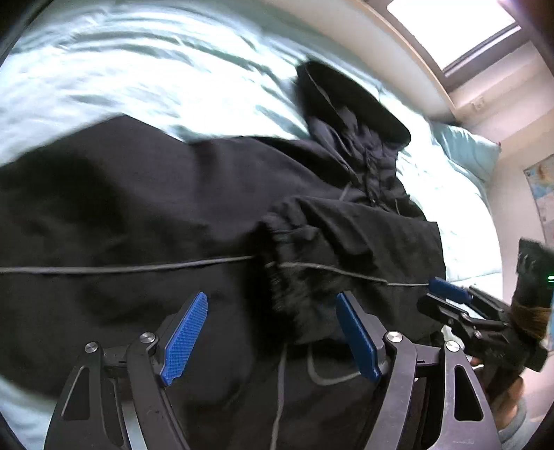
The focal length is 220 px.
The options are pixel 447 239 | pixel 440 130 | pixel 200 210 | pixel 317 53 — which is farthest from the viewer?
pixel 440 130

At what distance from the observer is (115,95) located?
0.16 metres

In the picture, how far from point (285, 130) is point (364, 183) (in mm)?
143

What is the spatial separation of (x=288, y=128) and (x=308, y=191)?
108 mm

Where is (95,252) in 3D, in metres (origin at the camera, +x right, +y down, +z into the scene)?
(-0.121, 0.017, 0.106)

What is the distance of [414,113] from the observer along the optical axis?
60.0 cm

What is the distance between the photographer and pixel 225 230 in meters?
0.17

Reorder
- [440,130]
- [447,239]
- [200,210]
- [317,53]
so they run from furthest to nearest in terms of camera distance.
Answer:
[440,130], [447,239], [317,53], [200,210]

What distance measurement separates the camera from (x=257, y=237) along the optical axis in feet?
0.61

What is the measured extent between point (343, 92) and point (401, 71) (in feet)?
1.59

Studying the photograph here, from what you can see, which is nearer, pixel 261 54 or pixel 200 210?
pixel 200 210

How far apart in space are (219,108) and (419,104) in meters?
0.84

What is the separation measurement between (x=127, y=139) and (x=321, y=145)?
23.1 centimetres

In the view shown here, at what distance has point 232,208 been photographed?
0.18 meters

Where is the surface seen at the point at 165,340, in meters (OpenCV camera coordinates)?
(-0.042, 0.043, 0.065)

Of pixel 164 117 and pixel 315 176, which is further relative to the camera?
pixel 315 176

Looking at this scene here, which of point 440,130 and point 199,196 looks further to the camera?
point 440,130

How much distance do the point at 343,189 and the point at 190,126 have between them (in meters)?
0.21

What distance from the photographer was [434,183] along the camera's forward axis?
53.7cm

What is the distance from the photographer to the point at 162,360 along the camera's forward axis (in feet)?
0.18

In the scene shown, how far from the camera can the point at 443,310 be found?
0.14m

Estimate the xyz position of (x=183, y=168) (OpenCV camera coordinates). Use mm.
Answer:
(-81, -49, 172)

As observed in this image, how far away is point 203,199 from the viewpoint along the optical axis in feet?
0.56
